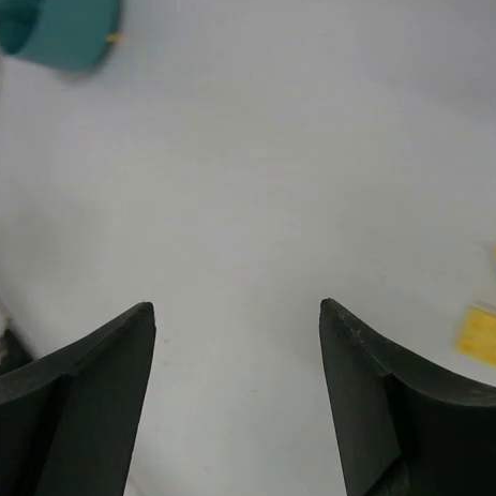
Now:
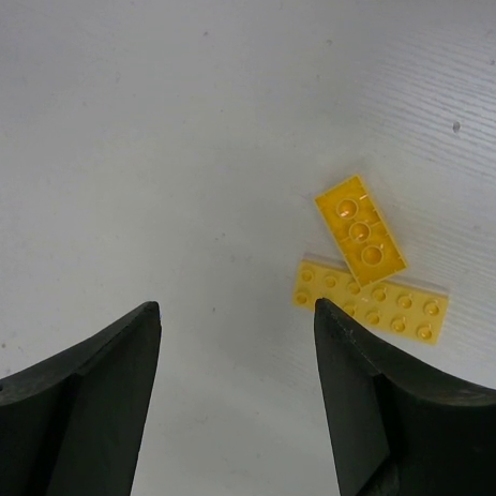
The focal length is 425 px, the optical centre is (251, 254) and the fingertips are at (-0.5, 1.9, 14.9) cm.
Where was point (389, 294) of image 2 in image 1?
out of view
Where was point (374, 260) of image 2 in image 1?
out of view
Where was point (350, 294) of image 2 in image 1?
out of view
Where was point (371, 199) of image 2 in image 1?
out of view
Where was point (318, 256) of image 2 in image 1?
[491, 306]
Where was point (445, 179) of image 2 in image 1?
out of view
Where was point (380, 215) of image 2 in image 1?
out of view
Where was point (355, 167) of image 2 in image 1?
out of view
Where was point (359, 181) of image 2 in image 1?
out of view
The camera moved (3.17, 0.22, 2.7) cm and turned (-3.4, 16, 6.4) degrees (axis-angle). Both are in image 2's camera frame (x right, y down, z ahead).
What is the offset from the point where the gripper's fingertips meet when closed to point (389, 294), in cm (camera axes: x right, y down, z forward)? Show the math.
In image 1: out of view, so can't triangulate
Depth ≈ 26.6 cm
Right of the camera = (x − centre x) × depth ÷ focal length = (389 − 251) × 26.6 ÷ 425 = 8.6 cm
Down from the camera = (y − centre y) × depth ÷ focal length = (294 − 254) × 26.6 ÷ 425 = 2.5 cm
From the fingertips = (right, down, depth) − fingertips = (8.6, 2.5, 26.6) − (-0.5, 1.9, 14.9) = (9.1, 0.6, 11.7) cm
Is that point where the fingertips would close? no
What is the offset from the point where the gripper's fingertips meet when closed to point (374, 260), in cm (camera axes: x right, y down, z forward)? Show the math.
In image 1: out of view, so can't triangulate
Depth ≈ 25.5 cm
Right of the camera = (x − centre x) × depth ÷ focal length = (374 − 251) × 25.5 ÷ 425 = 7.4 cm
Down from the camera = (y − centre y) × depth ÷ focal length = (260 − 254) × 25.5 ÷ 425 = 0.4 cm
From the fingertips = (right, down, depth) − fingertips = (7.4, 0.4, 25.5) − (-0.5, 1.9, 14.9) = (7.9, -1.5, 10.6) cm
Is that point where the fingertips would close? no
